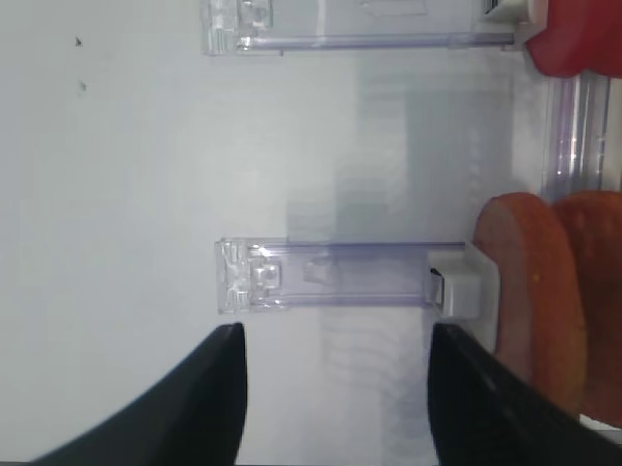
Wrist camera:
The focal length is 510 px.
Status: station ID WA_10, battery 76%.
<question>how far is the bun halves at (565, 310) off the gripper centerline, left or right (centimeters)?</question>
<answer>7.4 cm right</answer>
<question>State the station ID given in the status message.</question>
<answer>The station ID is WA_10.</answer>
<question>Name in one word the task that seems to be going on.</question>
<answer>Picking</answer>
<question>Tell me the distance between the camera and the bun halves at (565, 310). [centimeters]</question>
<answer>16.4 cm</answer>
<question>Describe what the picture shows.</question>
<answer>Two dark gripper fingers reach over a pale surface with transparent plastic tracks, white blocks, rounded orange-brown pieces and a red object on the right.</answer>
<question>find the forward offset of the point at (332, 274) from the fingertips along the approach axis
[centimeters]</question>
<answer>13.3 cm</answer>
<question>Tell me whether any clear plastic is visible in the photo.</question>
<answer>Yes, there is.</answer>
